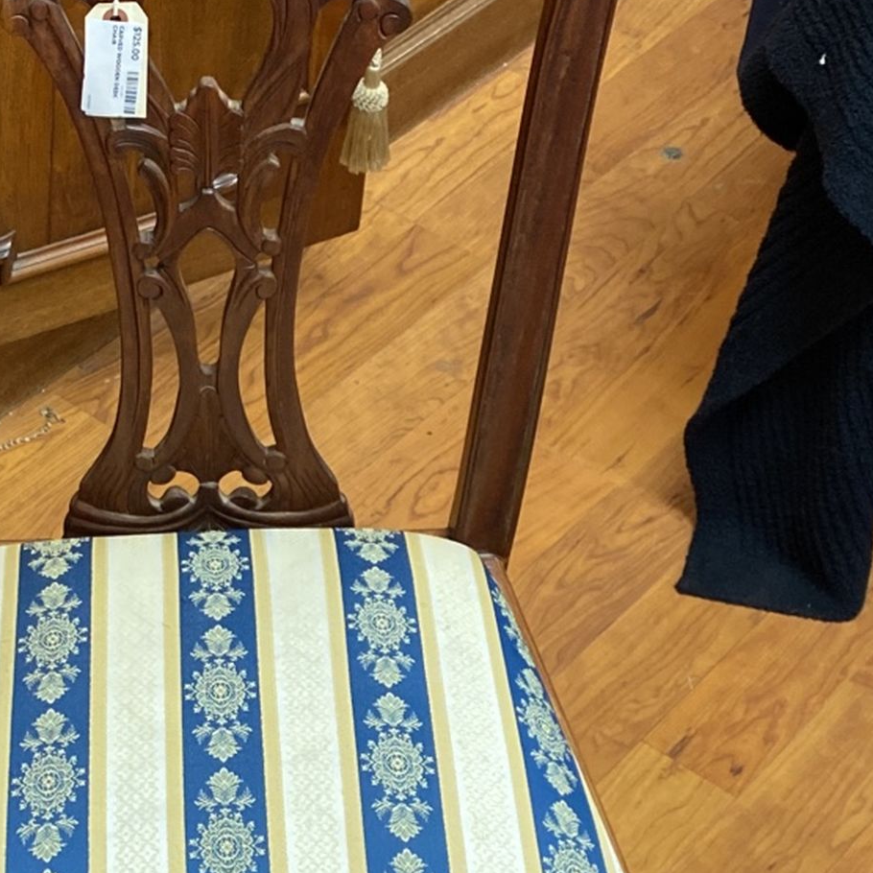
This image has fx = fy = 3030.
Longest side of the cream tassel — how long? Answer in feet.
0.3
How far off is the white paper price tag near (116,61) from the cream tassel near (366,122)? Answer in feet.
0.8
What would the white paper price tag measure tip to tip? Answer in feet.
0.2
